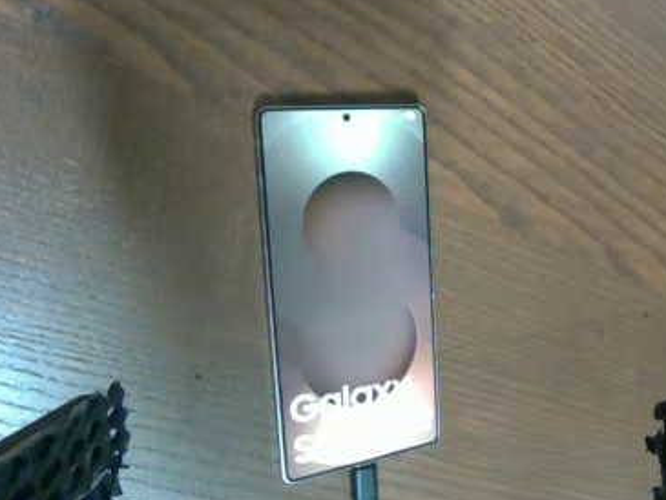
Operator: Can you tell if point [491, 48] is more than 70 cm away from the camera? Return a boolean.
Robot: False
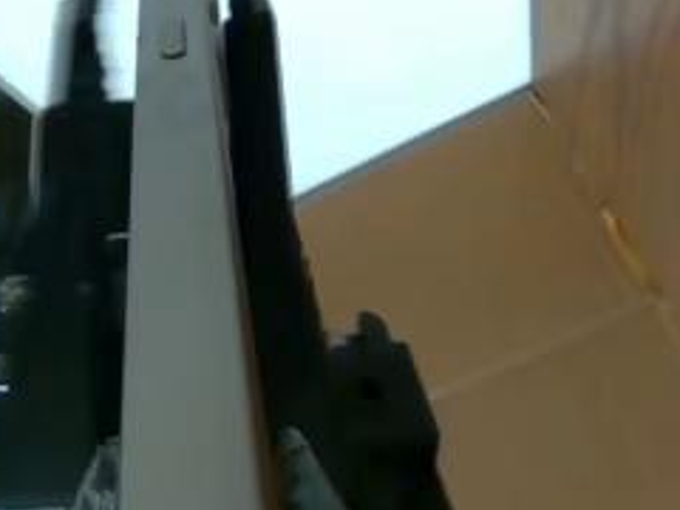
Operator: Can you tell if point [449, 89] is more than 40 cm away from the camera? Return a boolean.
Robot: True
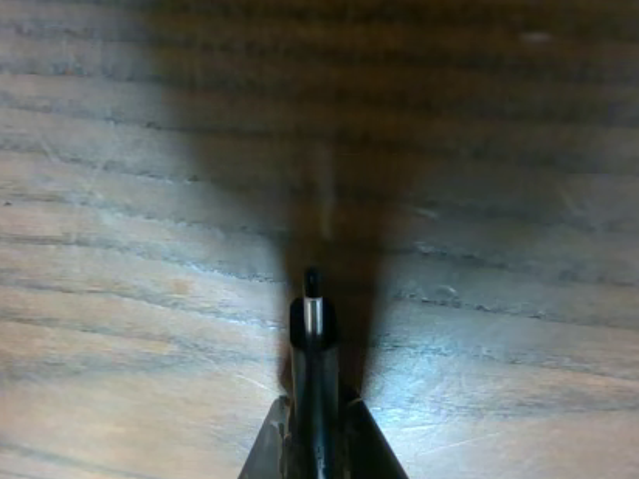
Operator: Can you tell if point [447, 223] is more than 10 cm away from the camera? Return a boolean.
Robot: False
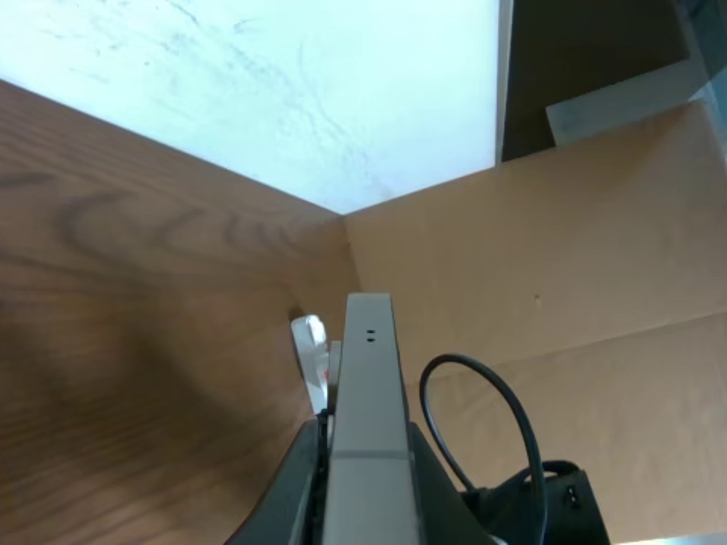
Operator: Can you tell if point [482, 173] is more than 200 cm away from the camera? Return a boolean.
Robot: False
